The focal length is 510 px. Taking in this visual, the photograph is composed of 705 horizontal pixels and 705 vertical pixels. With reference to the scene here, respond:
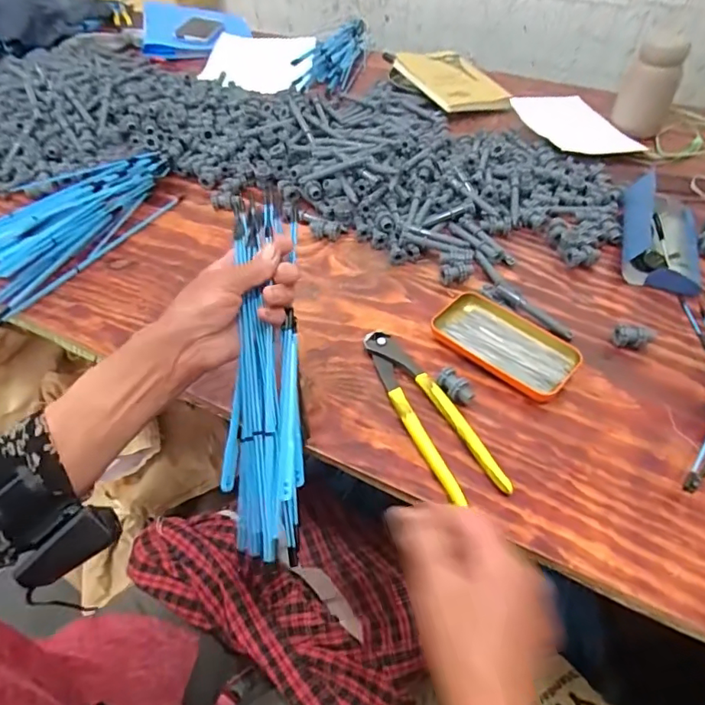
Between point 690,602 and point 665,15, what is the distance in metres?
1.813

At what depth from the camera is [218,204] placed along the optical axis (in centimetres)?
73.7

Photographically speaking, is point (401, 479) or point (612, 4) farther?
point (612, 4)

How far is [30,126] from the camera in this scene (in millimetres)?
875

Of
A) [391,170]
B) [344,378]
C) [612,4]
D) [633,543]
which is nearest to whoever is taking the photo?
[633,543]

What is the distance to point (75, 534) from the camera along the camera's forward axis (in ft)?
1.224

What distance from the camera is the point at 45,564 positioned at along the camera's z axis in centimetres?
36.7

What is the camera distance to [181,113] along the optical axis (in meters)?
0.865

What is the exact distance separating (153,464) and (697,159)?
1010mm

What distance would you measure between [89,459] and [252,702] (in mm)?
335

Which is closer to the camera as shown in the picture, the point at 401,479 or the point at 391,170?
the point at 401,479

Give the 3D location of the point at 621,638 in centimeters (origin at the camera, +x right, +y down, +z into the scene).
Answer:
(46.3, 49.3, 87.4)

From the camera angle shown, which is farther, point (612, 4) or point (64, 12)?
point (612, 4)

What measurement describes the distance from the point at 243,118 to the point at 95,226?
319 millimetres

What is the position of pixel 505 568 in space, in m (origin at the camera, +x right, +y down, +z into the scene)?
(0.094, 0.133, 0.312)

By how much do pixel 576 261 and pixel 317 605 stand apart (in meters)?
0.507

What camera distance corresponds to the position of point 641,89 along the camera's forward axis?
84.2cm

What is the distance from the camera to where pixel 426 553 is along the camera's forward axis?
0.331 metres

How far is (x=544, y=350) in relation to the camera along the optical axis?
0.538 m

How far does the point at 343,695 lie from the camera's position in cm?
50.4

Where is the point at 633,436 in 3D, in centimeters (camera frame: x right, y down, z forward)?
(26.1, 7.8, 47.1)

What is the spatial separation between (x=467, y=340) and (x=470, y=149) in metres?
0.392

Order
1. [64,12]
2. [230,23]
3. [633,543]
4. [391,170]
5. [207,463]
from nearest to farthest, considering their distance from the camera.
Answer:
[633,543], [391,170], [207,463], [230,23], [64,12]
